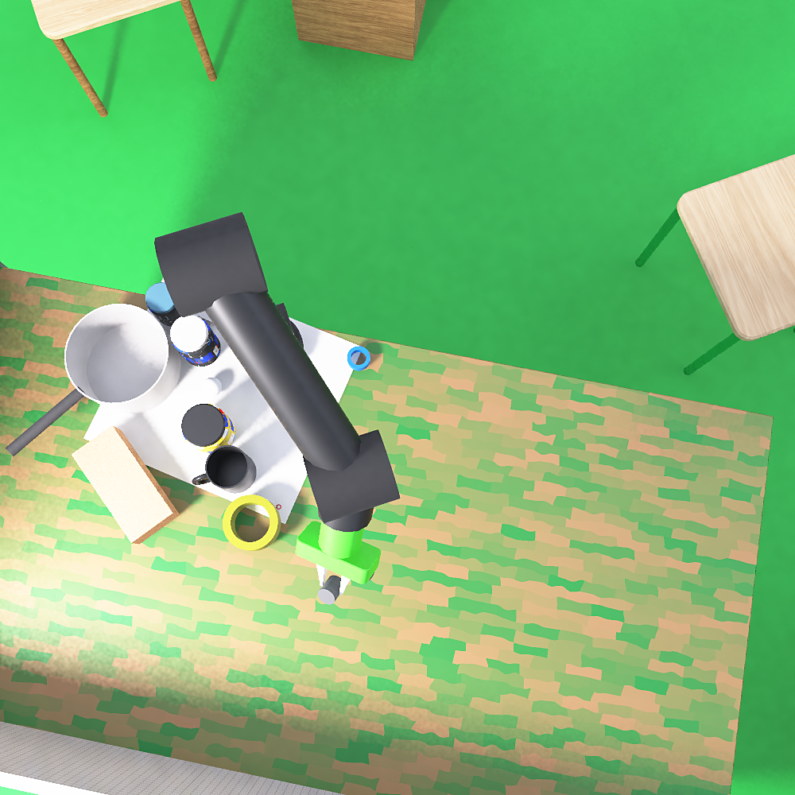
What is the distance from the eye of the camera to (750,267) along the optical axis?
2355mm

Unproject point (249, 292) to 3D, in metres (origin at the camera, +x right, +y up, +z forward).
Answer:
(-0.182, 0.128, 1.084)

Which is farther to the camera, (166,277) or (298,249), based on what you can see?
(298,249)

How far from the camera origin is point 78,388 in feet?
5.539

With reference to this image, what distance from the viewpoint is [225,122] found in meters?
2.935

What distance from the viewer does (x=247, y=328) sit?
109.3 cm

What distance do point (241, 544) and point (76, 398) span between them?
418mm

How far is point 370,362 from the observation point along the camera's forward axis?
1820mm

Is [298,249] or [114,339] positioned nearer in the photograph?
[114,339]

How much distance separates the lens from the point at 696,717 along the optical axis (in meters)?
1.683

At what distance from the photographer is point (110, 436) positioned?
1.728 m

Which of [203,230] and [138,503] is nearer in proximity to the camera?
[203,230]

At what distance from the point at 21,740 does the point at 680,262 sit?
2.278m

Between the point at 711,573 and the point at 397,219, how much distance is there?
1.584 metres

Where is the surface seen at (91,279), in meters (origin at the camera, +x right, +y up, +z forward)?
(-0.977, 0.376, 2.823)

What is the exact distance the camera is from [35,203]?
9.428 feet

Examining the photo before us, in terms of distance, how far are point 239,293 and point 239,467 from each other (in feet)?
2.465
